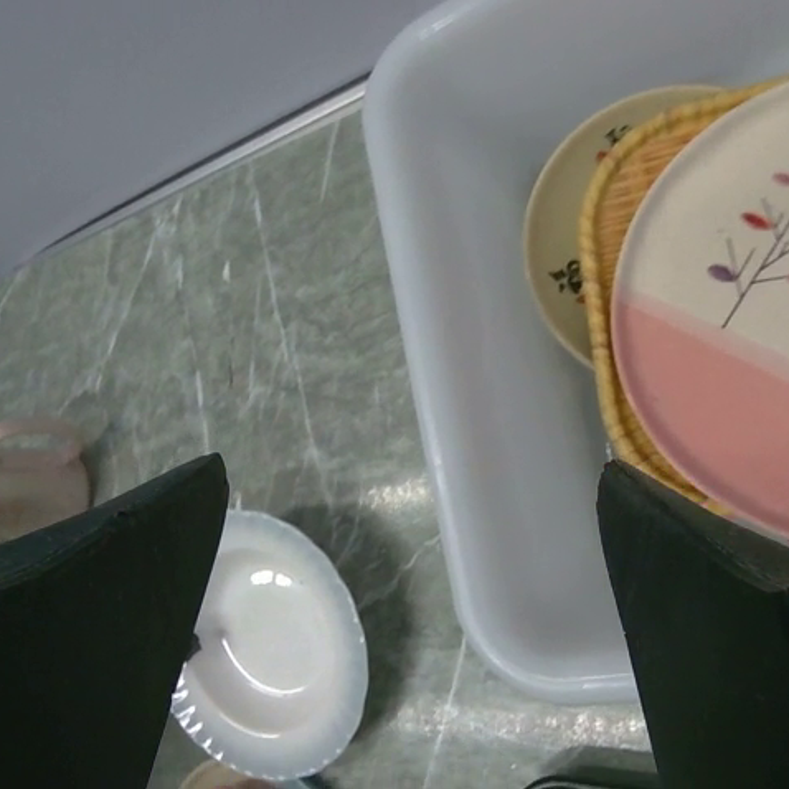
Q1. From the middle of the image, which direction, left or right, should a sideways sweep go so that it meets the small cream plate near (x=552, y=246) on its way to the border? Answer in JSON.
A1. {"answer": "right"}

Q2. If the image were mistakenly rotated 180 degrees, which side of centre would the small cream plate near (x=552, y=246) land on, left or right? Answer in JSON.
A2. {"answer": "left"}

